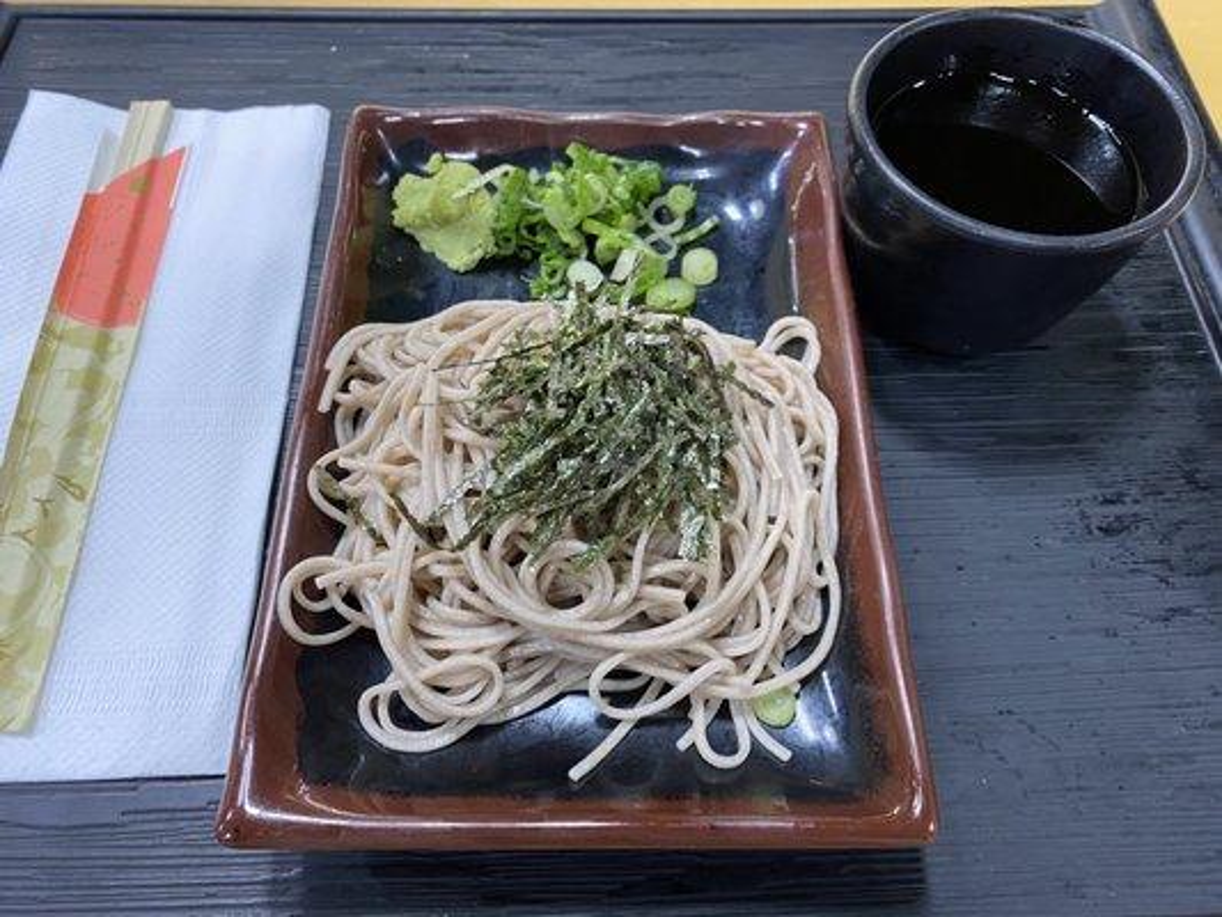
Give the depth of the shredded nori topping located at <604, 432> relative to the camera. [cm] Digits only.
36.8

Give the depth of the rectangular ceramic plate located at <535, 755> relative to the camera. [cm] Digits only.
36.3

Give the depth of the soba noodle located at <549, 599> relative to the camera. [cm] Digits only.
37.9

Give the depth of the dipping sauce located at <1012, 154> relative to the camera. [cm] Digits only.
42.9

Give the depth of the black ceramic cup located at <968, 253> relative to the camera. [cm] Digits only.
39.2

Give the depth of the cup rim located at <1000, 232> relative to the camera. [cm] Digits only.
38.2

